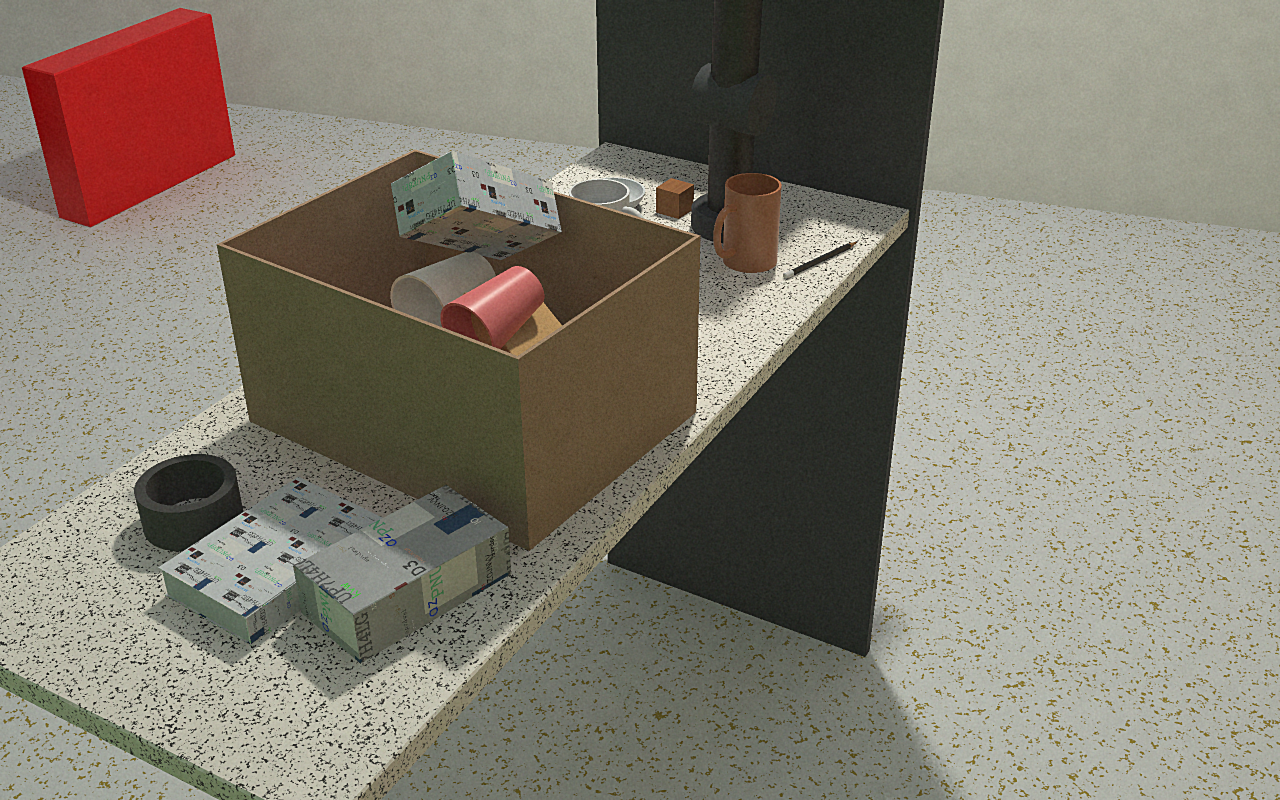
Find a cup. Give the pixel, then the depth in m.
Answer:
(496,306), 1.389 m

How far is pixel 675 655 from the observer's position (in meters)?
2.499

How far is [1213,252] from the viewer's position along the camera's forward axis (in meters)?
3.796

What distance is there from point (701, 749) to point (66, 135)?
100.76 inches

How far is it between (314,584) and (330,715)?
12.1 centimetres

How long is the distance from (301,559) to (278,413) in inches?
10.38

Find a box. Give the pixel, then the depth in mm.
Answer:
(475,206), 1422 mm

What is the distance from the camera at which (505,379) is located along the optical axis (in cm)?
128.4

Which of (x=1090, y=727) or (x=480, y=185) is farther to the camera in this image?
(x=1090, y=727)

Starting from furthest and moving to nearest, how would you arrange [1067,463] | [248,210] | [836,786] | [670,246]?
1. [248,210]
2. [1067,463]
3. [836,786]
4. [670,246]

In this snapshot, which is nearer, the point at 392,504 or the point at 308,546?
the point at 308,546

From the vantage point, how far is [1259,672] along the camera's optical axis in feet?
8.067

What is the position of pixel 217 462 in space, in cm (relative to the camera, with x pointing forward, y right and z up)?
(142.6, -42.7, -6.3)

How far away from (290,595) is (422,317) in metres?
0.369

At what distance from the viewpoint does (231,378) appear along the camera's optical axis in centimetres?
327.8

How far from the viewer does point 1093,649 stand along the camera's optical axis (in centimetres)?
250.8

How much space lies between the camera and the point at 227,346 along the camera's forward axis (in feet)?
11.153

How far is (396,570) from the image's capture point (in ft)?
4.158

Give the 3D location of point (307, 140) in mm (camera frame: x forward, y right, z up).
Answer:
(4464, -1053, 821)
